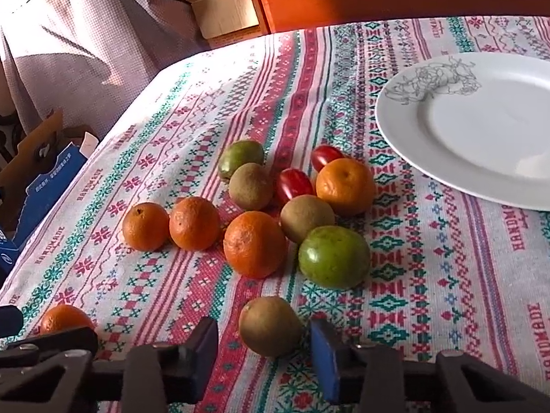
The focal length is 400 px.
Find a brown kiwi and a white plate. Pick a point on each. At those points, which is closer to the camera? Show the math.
Brown kiwi: at (270, 326), depth ≈ 15.8 cm
White plate: at (513, 130), depth ≈ 22.3 cm
Comparison: 15.8 < 22.3
Closer to the camera: brown kiwi
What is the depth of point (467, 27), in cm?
34.6
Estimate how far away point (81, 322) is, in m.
0.188
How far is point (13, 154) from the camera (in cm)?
73.5
